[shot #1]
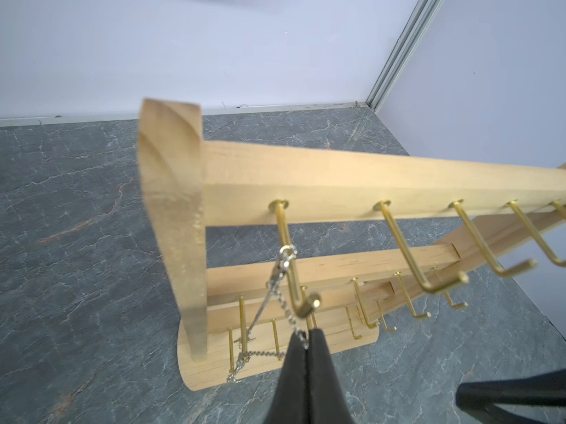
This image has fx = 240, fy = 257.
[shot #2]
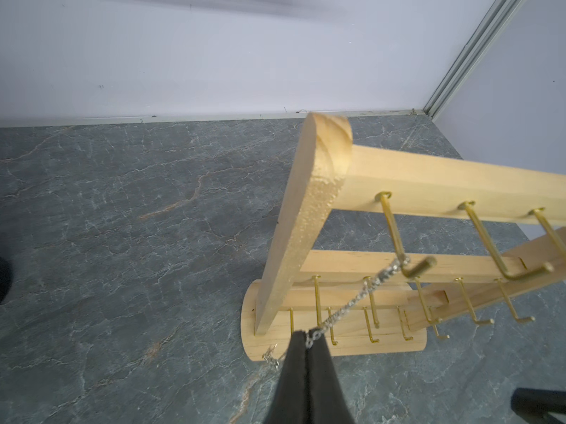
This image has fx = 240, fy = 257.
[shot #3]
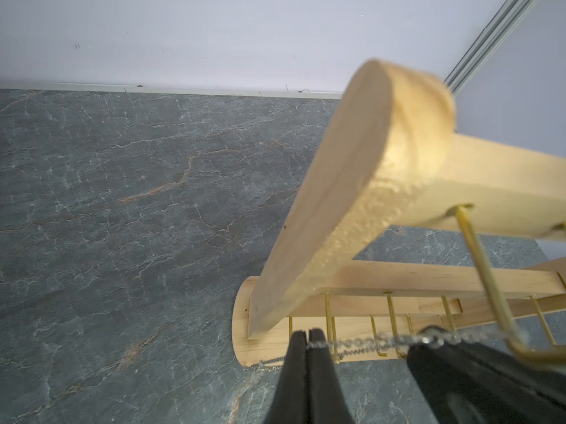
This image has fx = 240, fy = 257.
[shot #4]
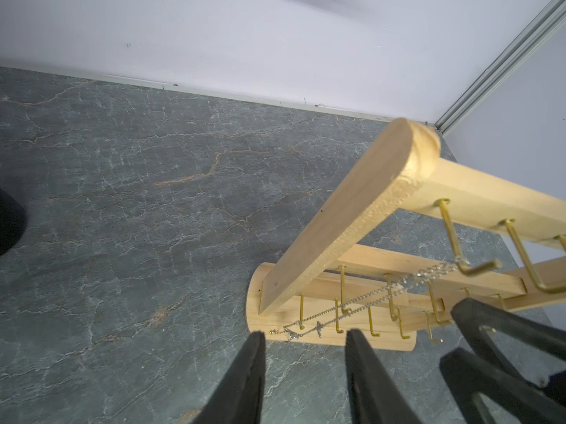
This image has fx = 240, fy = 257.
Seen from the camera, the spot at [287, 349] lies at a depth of 29.9cm.
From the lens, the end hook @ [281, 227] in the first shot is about 7.1cm away.
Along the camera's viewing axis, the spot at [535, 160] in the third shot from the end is 47.8cm out.
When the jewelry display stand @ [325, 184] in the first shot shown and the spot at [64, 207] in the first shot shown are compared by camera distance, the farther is the spot at [64, 207] in the first shot shown.
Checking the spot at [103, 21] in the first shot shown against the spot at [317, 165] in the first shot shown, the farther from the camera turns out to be the spot at [103, 21] in the first shot shown.
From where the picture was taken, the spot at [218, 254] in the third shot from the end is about 34.6cm away.
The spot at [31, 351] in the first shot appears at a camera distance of 24.7cm.
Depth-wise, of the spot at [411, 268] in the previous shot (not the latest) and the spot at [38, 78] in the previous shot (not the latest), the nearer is the spot at [411, 268] in the previous shot (not the latest).
